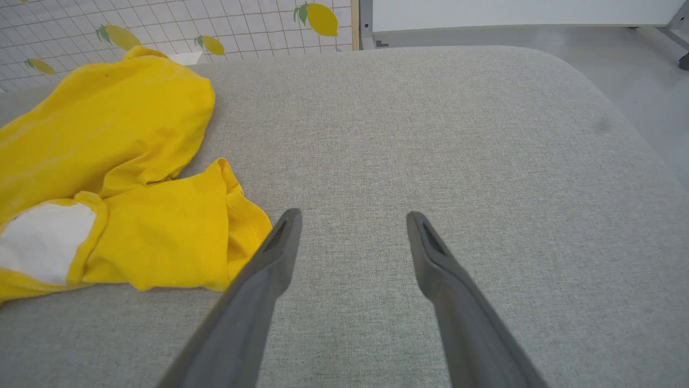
Question: Now find how far the point at [253, 242] is from the sleeve at [177, 232].
A) 3 cm B) 5 cm
Answer: B)

Question: Estimate how far from the lens the sleeve at [177, 232] is.
A) 17 cm B) 35 cm
Answer: A)

Question: Camera distance of the point at [157, 200]?
A) 18 cm B) 38 cm
Answer: A)

Question: What's the as-the-crow-flies distance from the point at [573, 281] to the point at [271, 366]?
A) 20 cm B) 35 cm C) 62 cm D) 11 cm
Answer: A)

Question: what is distance of the point at [81, 142] to the camera
A) 3 cm B) 11 cm C) 6 cm D) 20 cm
Answer: D)

Question: Which of these two is further from the camera: the point at [573, 281], the point at [271, 366]?
A) the point at [271, 366] B) the point at [573, 281]
Answer: B)

